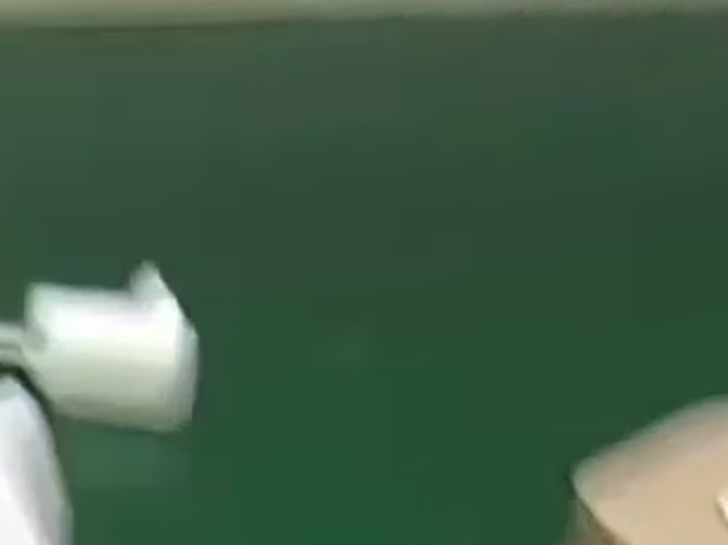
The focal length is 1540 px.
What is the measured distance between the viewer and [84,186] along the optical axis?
74.4 centimetres

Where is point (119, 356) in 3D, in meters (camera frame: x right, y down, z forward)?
(-0.094, 0.032, 0.589)

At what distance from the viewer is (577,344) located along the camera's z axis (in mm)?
649

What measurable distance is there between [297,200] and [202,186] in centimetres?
4.8

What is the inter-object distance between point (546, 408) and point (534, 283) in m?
0.056

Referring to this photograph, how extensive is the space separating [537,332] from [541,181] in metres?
0.067

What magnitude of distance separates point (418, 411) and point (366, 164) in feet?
0.395

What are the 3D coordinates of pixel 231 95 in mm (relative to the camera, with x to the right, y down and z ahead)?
(-64, -84, 741)

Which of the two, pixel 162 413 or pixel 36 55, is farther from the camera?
pixel 36 55

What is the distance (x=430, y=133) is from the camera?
70.7cm

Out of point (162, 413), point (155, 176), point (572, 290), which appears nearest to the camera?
point (162, 413)

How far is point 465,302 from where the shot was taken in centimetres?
67.9

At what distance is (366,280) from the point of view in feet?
2.309

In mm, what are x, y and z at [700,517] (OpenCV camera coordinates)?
(91, 68, 442)

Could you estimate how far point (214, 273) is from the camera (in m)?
0.726

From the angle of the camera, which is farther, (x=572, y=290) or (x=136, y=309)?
(x=572, y=290)

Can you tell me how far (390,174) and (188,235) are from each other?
0.100 meters

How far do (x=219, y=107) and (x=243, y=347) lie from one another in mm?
118

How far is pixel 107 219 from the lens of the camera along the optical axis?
74.1cm

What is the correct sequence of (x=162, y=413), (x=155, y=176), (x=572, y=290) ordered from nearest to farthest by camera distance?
(x=162, y=413) → (x=572, y=290) → (x=155, y=176)

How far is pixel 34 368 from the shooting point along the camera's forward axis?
0.586 metres

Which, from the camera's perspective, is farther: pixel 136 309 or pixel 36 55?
pixel 36 55

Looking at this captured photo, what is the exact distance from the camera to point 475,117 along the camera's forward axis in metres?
0.700
